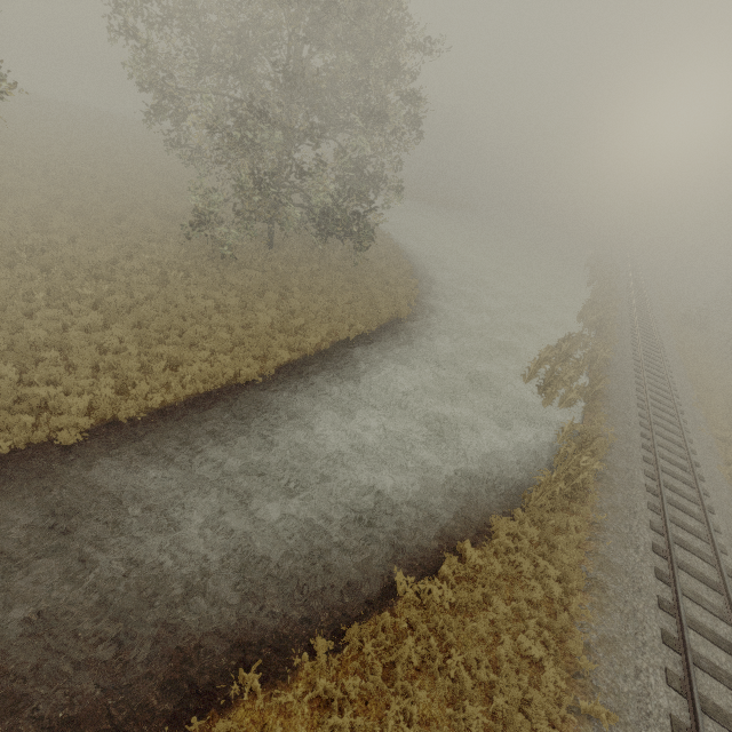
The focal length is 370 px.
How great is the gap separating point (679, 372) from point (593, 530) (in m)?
20.3

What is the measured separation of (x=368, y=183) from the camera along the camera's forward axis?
24.1 metres

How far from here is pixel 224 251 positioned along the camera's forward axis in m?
17.8

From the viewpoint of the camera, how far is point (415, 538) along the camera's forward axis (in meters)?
10.3

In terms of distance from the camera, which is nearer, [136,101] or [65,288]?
[65,288]

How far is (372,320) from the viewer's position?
19594 millimetres

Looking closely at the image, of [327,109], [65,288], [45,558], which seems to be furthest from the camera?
[327,109]

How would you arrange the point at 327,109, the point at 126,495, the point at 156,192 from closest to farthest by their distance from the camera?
the point at 126,495, the point at 327,109, the point at 156,192

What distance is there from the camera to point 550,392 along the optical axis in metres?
17.3

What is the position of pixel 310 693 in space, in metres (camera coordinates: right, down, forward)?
(-1.03, 6.08, 6.79)

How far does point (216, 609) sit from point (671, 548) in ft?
43.2

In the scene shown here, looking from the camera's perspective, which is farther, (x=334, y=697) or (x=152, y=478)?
(x=152, y=478)

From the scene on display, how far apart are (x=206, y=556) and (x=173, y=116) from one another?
19888 millimetres

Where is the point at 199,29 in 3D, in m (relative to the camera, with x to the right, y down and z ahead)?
(-8.08, -16.35, 17.77)

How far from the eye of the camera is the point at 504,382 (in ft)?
62.2

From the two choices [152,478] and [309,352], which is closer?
[152,478]

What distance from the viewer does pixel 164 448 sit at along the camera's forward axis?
10.4 meters

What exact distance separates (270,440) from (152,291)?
9.23 meters

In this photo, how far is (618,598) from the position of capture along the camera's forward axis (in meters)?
9.87

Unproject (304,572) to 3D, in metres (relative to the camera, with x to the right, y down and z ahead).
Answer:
(-1.47, 4.96, 8.80)
